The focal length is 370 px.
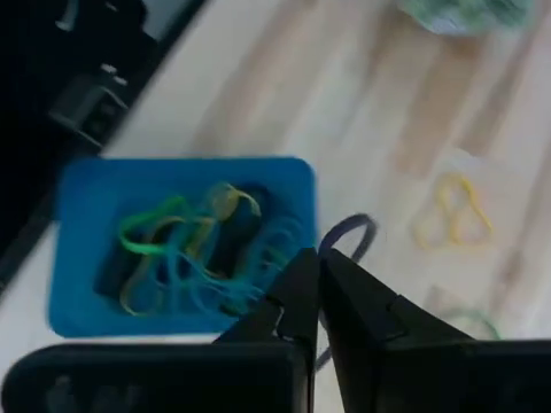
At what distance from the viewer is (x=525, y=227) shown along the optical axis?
1.088ft

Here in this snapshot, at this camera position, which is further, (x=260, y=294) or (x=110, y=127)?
(x=110, y=127)

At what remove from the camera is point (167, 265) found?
30.5cm

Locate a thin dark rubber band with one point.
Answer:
(350, 233)

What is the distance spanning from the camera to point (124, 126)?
1.171 ft

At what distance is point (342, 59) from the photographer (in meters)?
0.370

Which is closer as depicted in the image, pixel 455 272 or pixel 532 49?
pixel 455 272

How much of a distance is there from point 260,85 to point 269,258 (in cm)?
17.3

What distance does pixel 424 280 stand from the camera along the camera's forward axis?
32.3cm

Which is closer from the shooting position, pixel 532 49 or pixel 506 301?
pixel 506 301

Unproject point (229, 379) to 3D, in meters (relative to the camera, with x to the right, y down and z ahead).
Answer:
(-0.004, 0.016, 0.035)

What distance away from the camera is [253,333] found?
62 millimetres

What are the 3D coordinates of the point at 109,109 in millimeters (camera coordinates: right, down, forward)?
(-142, -83, 325)

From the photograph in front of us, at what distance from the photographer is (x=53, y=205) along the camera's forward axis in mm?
341

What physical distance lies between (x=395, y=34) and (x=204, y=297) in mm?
314

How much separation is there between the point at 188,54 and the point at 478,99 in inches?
11.39

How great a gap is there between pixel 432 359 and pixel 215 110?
0.346 metres

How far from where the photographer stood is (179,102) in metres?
0.362
